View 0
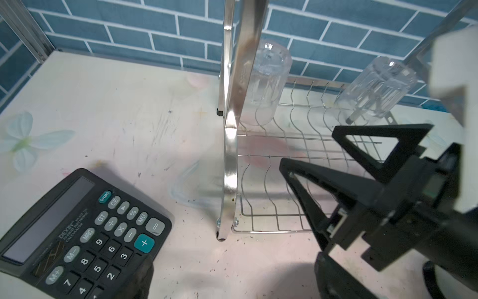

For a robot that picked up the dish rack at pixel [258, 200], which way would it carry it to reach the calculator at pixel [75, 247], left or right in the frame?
left
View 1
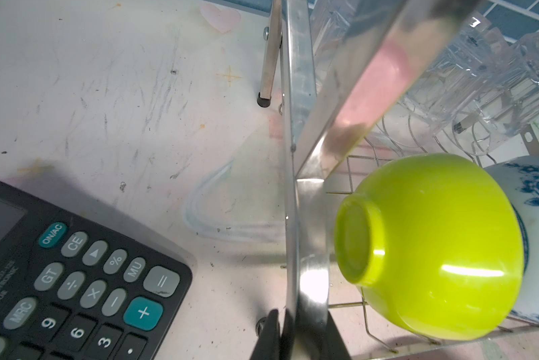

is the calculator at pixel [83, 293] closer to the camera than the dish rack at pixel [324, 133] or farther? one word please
farther
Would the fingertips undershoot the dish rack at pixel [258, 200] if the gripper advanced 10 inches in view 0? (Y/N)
N
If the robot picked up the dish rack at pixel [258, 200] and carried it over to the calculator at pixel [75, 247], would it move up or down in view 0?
down
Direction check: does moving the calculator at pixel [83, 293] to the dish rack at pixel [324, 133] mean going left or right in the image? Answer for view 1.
right
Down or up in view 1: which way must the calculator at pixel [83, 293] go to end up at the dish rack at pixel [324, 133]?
up
